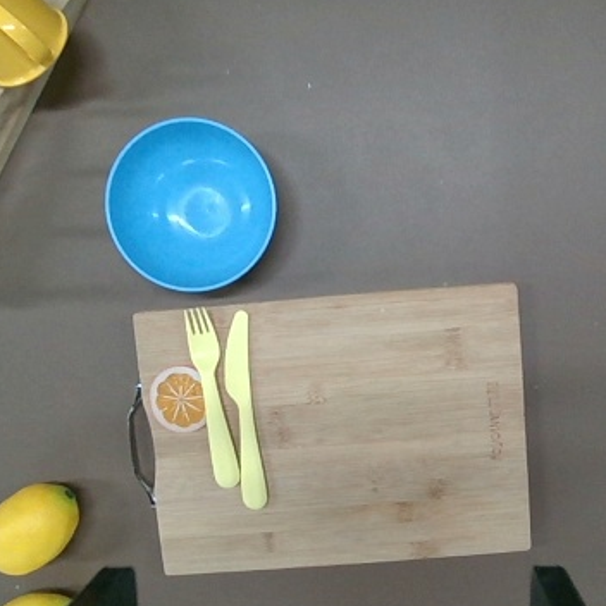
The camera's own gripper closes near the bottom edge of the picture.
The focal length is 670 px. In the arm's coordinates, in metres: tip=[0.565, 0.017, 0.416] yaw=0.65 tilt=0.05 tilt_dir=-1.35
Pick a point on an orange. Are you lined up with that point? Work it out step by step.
Orange: pixel (174, 391)
Spot straight below the gripper: (376, 337)
Offset right in the image ≈ -0.172 m
Offset up in the image ≈ -0.043 m
Image right, in the arm's axes = (cos(yaw), sin(yaw)) = (cos(0.65), sin(0.65)) = (0.796, 0.605)
Image up, in the arm's axes = (-sin(yaw), cos(yaw)) = (-0.605, 0.796)
Move = offset right * image right + offset up * image up = -0.172 * (0.796, 0.605) + (-0.043) * (-0.605, 0.796) = (-0.111, -0.138) m
Target = tip + move = (0.565, 0.017) + (-0.111, -0.138) = (0.454, -0.121) m
Distance to move = sqrt((-0.111)^2 + (-0.138)^2) = 0.177 m
Lined up (within 0.02 m)? 0.177 >= 0.02, so no
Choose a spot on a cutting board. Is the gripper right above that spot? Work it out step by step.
Cutting board: pixel (389, 395)
Spot straight below the gripper: (376, 337)
Offset right in the image ≈ 0.010 m
Offset up in the image ≈ -0.051 m
Image right, in the arm's axes = (cos(yaw), sin(yaw)) = (cos(0.65), sin(0.65)) = (0.796, 0.605)
Image up, in the arm's axes = (-sin(yaw), cos(yaw)) = (-0.605, 0.796)
Move = offset right * image right + offset up * image up = 0.010 * (0.796, 0.605) + (-0.051) * (-0.605, 0.796) = (0.039, -0.035) m
Target = tip + move = (0.565, 0.017) + (0.039, -0.035) = (0.604, -0.018) m
Distance to move = sqrt(0.039^2 + (-0.035)^2) = 0.052 m
Lined up (within 0.02 m)? 0.052 >= 0.02, so no
